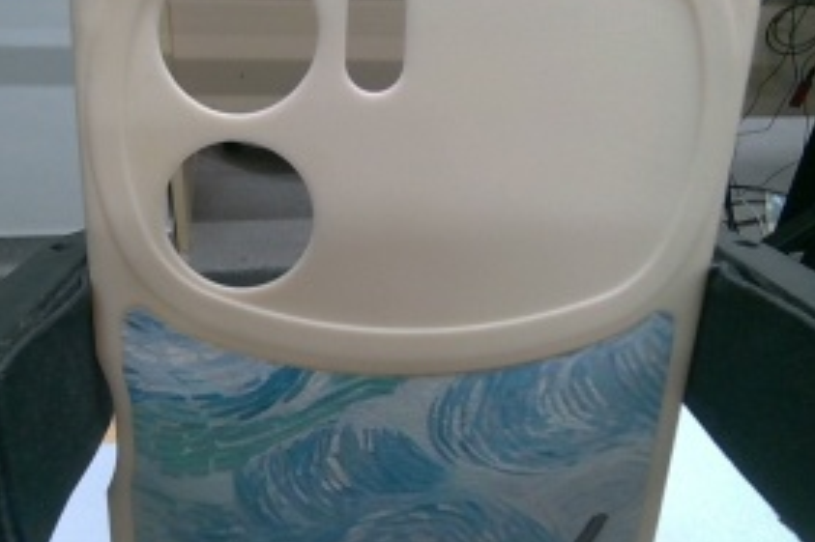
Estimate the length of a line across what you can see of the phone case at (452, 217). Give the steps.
Physical span ≈ 7.4 cm
Opposite edges: (88, 217), (717, 217)
Span in the image = 717 - 88 = 629 px
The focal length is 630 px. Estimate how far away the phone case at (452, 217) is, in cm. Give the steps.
Distance from the camera = focal length · physical span / span in the image = 630 · 7.4 / 629 = 7.4 cm
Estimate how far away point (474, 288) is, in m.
0.076
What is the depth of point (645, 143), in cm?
7.2
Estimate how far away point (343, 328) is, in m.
0.075
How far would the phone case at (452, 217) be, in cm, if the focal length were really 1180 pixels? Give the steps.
Distance from the camera = focal length · physical span / span in the image = 1180 · 7.4 / 629 = 13.9 cm
